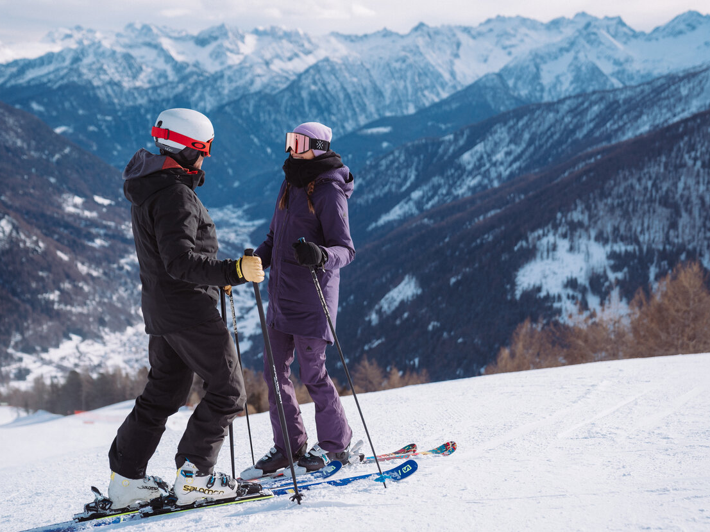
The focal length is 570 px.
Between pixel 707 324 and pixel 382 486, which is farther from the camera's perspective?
pixel 707 324

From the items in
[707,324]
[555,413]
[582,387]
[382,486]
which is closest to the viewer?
[382,486]

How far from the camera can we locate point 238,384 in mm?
3580

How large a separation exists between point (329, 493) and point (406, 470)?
23.8 inches

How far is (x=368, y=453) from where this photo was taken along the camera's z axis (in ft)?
16.2

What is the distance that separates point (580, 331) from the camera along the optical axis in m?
41.6

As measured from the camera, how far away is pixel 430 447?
4892 mm

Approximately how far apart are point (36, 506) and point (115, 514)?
114cm

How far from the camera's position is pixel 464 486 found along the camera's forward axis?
364cm

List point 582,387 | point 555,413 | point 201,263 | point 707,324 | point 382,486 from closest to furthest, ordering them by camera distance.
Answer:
point 201,263, point 382,486, point 555,413, point 582,387, point 707,324

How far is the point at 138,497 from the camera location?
363 cm

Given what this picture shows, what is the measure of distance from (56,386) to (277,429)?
258 ft

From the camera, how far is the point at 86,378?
70170 millimetres

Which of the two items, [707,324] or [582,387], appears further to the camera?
[707,324]

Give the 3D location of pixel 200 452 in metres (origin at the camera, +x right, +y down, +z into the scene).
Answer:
(-0.96, 1.16, 3.55)

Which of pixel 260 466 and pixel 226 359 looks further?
pixel 260 466

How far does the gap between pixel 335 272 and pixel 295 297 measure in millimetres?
377

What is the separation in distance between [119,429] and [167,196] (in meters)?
1.61

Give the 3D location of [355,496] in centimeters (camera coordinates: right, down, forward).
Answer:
(0, 144, 357)

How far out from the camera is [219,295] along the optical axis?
12.4 ft

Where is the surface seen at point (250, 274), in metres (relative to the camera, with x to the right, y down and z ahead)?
(-0.58, 0.05, 3.18)

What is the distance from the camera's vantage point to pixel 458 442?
4928mm

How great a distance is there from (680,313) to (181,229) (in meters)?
37.0
